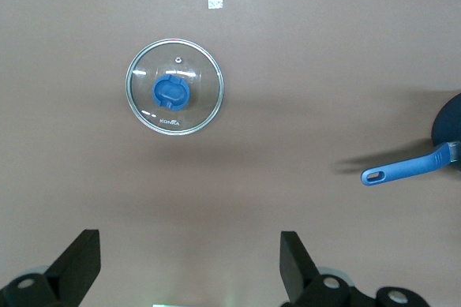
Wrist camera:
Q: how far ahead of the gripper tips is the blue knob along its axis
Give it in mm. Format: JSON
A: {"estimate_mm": 348}
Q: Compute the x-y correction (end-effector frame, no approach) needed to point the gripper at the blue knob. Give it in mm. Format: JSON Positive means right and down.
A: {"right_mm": -56, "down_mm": -84}
